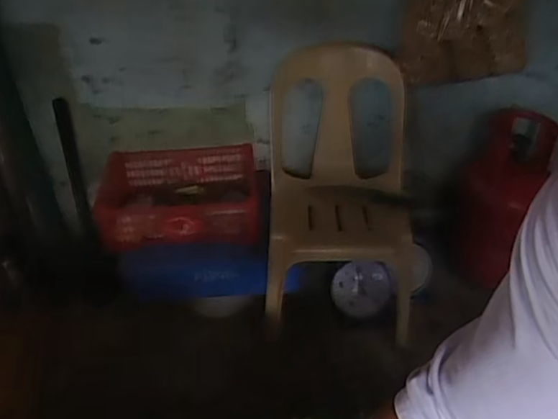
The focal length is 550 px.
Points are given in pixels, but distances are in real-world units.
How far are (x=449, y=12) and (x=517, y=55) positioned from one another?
0.221 metres

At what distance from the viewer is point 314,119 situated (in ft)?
5.207

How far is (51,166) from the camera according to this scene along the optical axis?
1.714 metres

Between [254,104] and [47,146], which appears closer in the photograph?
[254,104]

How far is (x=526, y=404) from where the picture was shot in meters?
0.317

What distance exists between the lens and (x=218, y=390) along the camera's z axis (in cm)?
174.3

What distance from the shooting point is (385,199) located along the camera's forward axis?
1522 millimetres

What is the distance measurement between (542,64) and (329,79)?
552mm

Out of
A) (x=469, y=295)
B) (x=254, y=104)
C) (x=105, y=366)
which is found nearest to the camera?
(x=254, y=104)

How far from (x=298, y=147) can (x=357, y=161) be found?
0.604 ft

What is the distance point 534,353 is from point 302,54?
1177 millimetres

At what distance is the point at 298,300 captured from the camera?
1722 mm

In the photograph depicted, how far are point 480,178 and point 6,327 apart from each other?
4.882ft

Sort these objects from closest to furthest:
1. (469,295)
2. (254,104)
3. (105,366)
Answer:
(254,104)
(469,295)
(105,366)

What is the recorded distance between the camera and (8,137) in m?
1.677

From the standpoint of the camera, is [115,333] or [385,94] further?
[115,333]

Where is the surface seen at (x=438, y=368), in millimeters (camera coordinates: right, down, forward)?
(113, 112, 385)

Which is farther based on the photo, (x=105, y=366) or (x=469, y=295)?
(x=105, y=366)

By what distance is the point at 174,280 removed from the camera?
1.523m

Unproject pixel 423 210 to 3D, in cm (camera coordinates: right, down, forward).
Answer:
(40.0, 0.3, 150.8)

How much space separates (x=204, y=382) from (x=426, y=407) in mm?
1479

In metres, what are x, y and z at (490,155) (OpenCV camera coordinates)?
(0.576, -0.148, 1.485)

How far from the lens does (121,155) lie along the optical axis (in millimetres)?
1652
